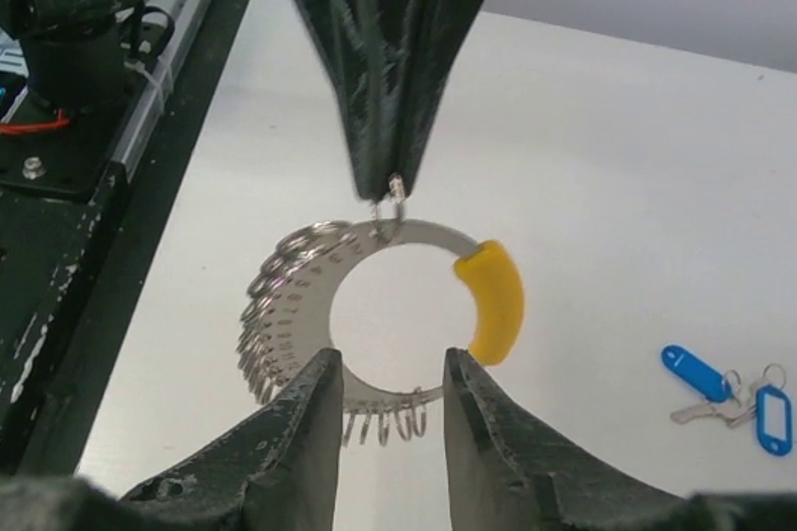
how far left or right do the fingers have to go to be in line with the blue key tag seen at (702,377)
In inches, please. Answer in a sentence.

The lateral move that lines the hand up with the blue key tag seen at (702,377) is 7.7 in to the right.

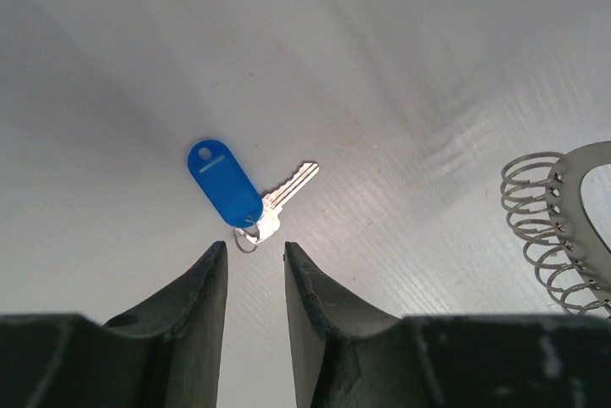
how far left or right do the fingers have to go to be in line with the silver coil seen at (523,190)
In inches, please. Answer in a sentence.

The lateral move that lines the hand up with the silver coil seen at (523,190) is 5.7 in to the right.

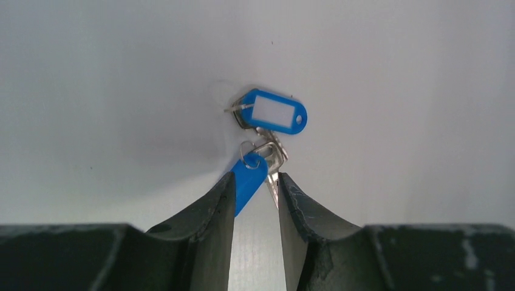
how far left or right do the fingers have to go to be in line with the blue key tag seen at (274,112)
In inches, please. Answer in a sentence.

The lateral move that lines the hand up with the blue key tag seen at (274,112) is 0.5 in to the right.

